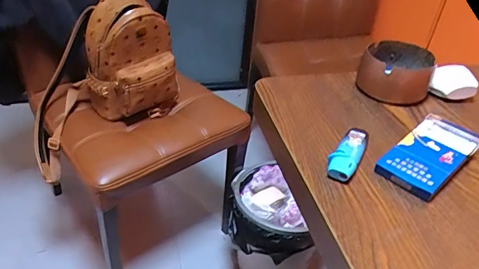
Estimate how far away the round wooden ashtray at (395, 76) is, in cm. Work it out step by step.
Edges: (357, 71), (434, 71)
Real span ~ 10.1 cm
Span in the image = 434 - 357 = 77 px
Focal length ~ 410 px
Depth = focal length * real span / span in the image = 410 * 10.1 / 77 = 53.8 cm
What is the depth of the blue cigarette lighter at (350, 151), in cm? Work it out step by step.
Edges: (359, 128), (334, 180)
Real span ~ 5.9 cm
Span in the image = sqrt((359 - 334)**2 + (180 - 128)**2) = 58 px
Depth = focal length * real span / span in the image = 410 * 5.9 / 58 = 41.7 cm
